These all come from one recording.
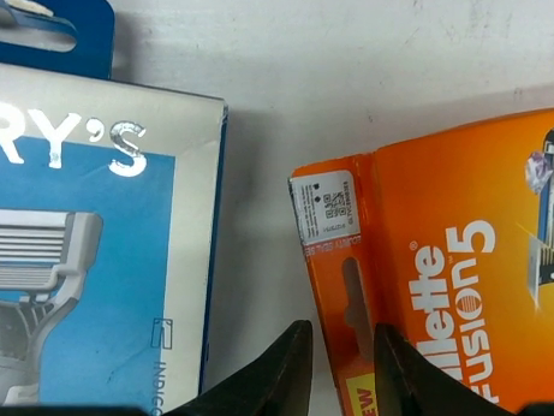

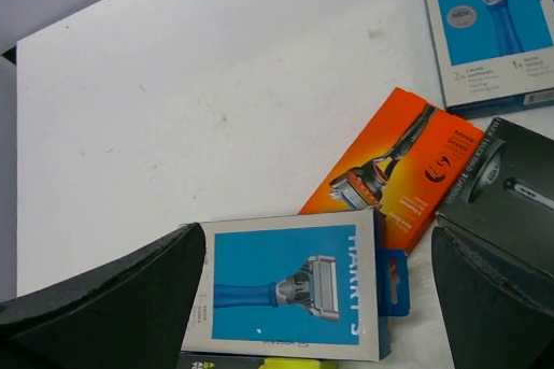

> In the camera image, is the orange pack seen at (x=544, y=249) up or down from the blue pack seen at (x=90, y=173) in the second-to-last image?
down
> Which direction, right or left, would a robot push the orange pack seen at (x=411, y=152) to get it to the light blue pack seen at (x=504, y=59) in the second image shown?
right
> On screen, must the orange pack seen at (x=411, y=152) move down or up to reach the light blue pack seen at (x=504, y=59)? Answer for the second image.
up
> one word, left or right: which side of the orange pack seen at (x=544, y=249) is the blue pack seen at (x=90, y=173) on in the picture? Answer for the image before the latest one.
left
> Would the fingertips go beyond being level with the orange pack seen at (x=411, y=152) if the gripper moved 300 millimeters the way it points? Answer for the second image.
Yes
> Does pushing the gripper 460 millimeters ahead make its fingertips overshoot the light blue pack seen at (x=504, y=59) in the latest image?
Yes
